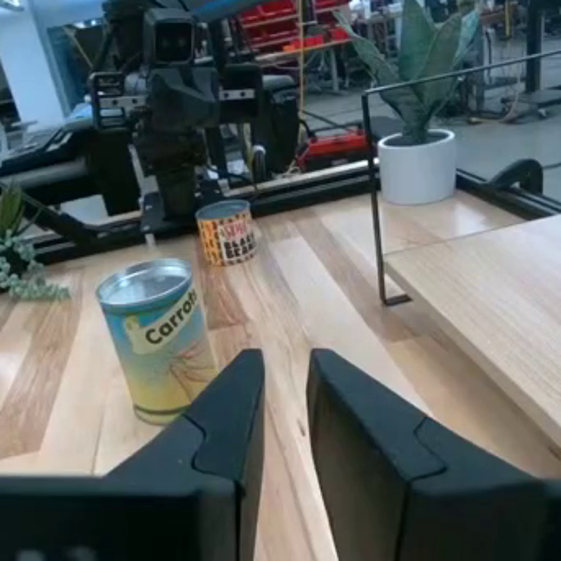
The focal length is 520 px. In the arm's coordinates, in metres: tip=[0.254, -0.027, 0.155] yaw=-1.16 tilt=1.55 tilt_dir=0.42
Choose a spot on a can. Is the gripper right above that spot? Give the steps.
Can: at (149, 296)
Where the gripper would land: below the image
Error right in the image ≈ -0.083 m
Error up in the image ≈ 0.214 m
Image right, in the arm's axes = (cos(yaw), sin(yaw)) = (cos(-1.16), sin(-1.16)) = (0.399, -0.917)
Image up, in the arm's axes = (-sin(yaw), cos(yaw)) = (0.917, 0.399)
Move = error right * image right + error up * image up = -0.083 * (0.399, -0.917) + 0.214 * (0.917, 0.399) = (0.163, 0.161) m
Goal = tip + move = (0.254, -0.027) + (0.163, 0.161) = (0.417, 0.134) m
Distance to move = sqrt(0.163^2 + 0.161^2) = 0.229 m
Lined up (within 0.02 m)? 0.229 >= 0.02, so no
